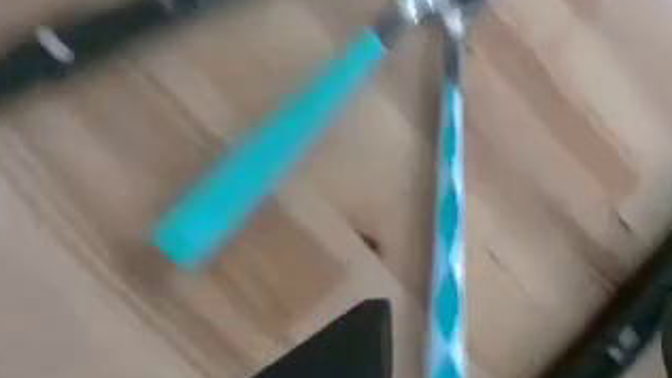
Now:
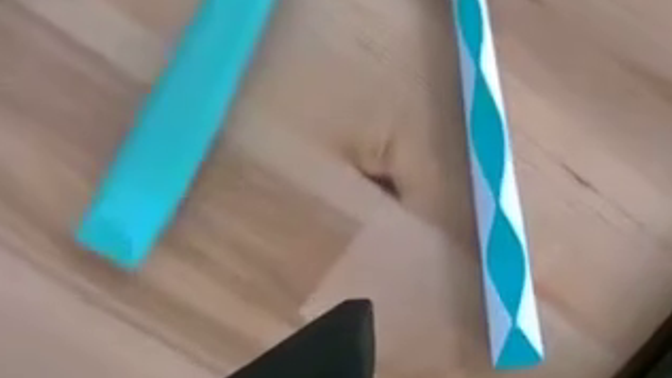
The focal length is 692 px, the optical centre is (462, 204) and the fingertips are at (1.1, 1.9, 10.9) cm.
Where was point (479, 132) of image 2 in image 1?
[444, 215]
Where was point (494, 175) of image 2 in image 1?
[448, 246]
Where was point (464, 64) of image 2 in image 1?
[441, 170]
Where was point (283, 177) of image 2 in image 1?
[303, 228]
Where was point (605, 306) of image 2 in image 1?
[504, 355]
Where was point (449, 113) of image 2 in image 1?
[425, 201]
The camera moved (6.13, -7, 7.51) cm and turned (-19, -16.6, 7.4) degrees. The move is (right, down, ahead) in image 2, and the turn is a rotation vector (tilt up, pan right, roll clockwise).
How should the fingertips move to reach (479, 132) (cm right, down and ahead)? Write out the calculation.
Same point in image 1: (444, 215)
Lens distortion: small
Corrected for the turn = (444, 215) rotated by (19, 16.6, -7.4) degrees = (640, -39)
Disparity in y = -39 - 132 = -171 px
Pixels from centre = -39 - 204 = -243 px
Depth = (focal length * move down - pixels from centre * move ahead) / disparity = (692 * (-7) - (-243) * 7.51) / (-171) = (-4844 - (-1824.93)) / (-171) = -3019.07 / (-171) = 17.7 cm
Right of the camera = (x - centre x) * depth / focal length = (479 - 462) * 17.7 / 692 = 0.4 cm
Down from the camera = (y - centre y) * depth / focal length = (132 - 204) * 17.7 / 692 = -1.8 cm
Offset = (right, down, depth) - fingertips = (0.4, -1.8, 17.7) - (1.1, 1.9, 10.9) = (-0.7, -3.7, 6.8) cm
Between the fingers? no
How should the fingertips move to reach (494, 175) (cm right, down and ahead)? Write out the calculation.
Same point in image 1: (448, 246)
Lens distortion: small
Corrected for the turn = (448, 246) rotated by (19, 16.6, -7.4) degrees = (648, -5)
Disparity in y = -5 - 175 = -180 px
Pixels from centre = -5 - 204 = -209 px
Depth = (focal length * move down - pixels from centre * move ahead) / disparity = (692 * (-7) - (-209) * 7.51) / (-180) = (-4844 - (-1569.59)) / (-180) = -3274.41 / (-180) = 18.2 cm
Right of the camera = (x - centre x) * depth / focal length = (494 - 462) * 18.2 / 692 = 0.8 cm
Down from the camera = (y - centre y) * depth / focal length = (175 - 204) * 18.2 / 692 = -0.8 cm
Offset = (right, down, depth) - fingertips = (0.8, -0.8, 18.2) - (1.1, 1.9, 10.9) = (-0.3, -2.7, 7.3) cm
Between the fingers? no
